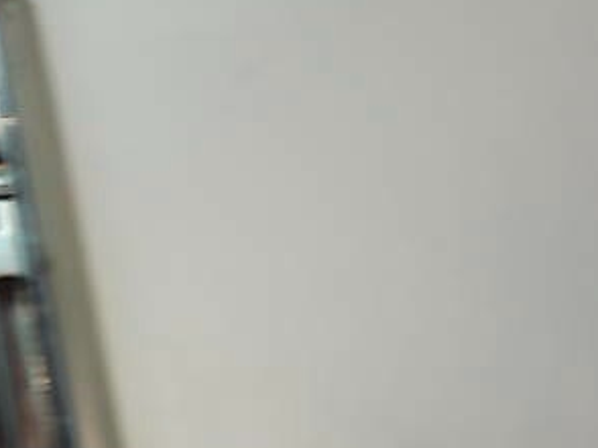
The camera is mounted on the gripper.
the point at 454,133 z-depth (centimeters): 20.2
the point at 434,170 or the point at 123,292 farther away: point at 434,170
the point at 501,373 distance from viewpoint (centimeters): 19.1
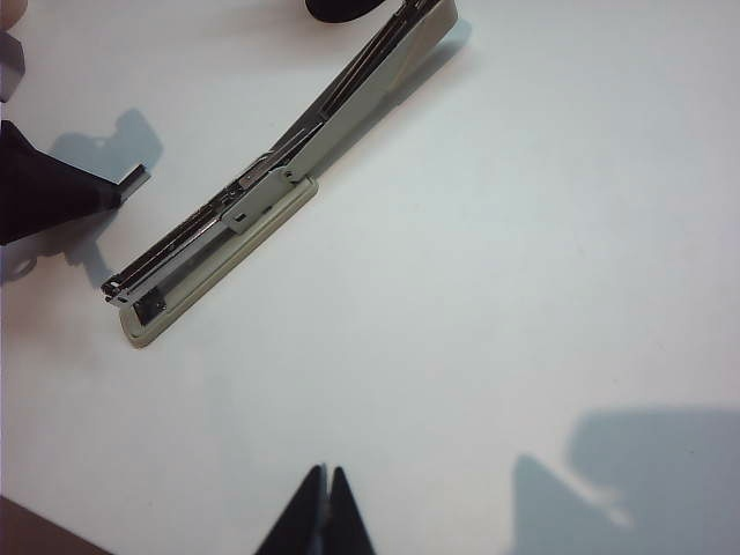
the point at 400,42 z-depth (centimeters): 31.2
the point at 609,532 or the point at 471,193 farther away: point at 471,193
the point at 711,347 distance from viewpoint (centimeters): 22.3
